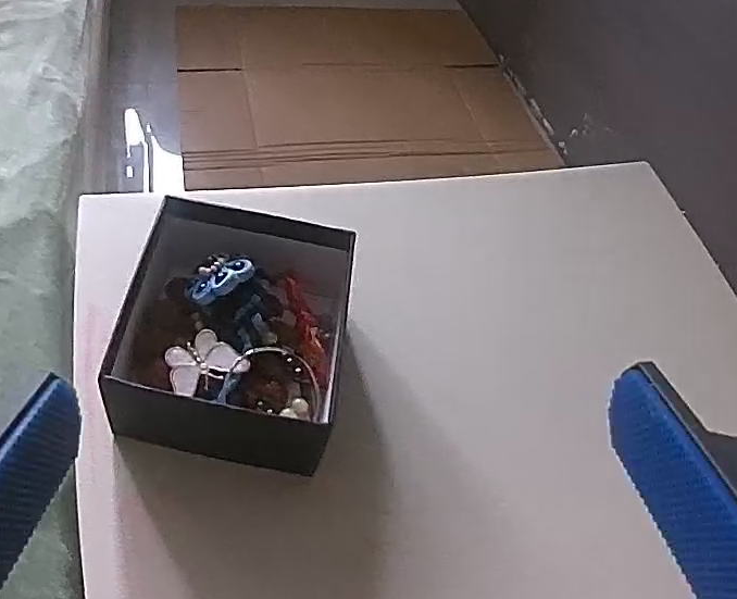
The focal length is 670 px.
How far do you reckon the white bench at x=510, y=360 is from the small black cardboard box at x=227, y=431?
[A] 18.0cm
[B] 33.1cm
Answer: [A]
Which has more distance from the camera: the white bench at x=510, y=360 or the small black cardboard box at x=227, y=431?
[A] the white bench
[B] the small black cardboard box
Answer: [A]
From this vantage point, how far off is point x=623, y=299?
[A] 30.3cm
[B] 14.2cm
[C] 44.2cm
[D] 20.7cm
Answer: [C]
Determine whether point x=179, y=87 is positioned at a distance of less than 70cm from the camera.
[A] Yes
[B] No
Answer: [B]
